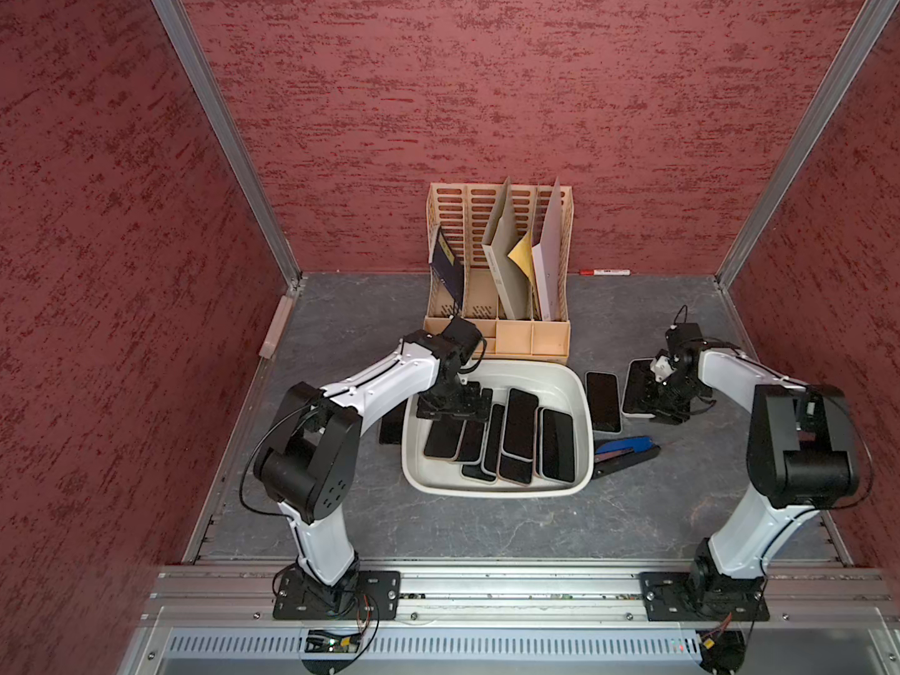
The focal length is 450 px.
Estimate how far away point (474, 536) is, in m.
0.819
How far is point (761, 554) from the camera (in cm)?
59.6
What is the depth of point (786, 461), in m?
0.498
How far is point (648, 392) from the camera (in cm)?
87.4
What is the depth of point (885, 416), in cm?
76.9
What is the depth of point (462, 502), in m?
0.855
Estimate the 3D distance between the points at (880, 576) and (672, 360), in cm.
50.4
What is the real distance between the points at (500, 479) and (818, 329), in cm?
71.6
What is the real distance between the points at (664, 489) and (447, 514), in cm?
42.1
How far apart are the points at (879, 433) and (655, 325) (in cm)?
48.0
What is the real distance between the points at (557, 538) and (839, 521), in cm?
55.4
